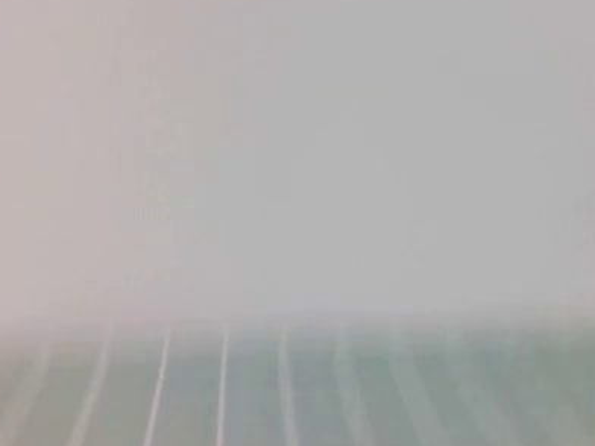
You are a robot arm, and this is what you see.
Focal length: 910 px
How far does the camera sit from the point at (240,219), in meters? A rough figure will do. around 0.65 metres
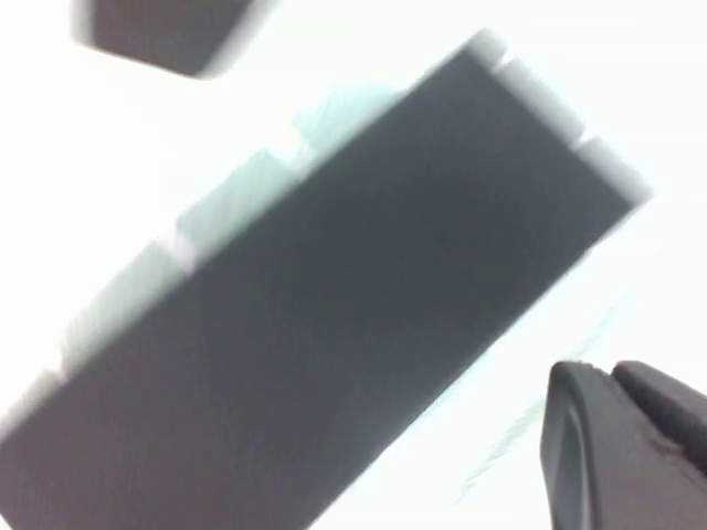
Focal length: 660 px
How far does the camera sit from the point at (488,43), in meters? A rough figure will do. around 0.25 metres
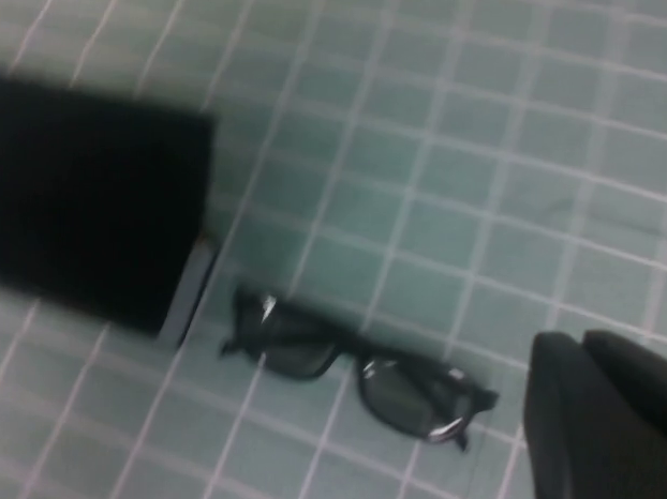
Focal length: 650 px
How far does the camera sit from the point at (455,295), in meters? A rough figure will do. around 0.38 metres
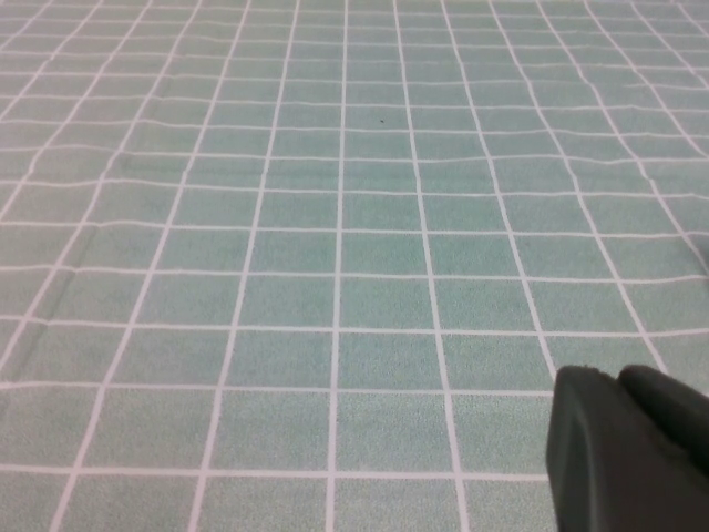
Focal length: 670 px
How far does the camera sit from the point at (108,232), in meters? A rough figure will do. around 0.36 metres
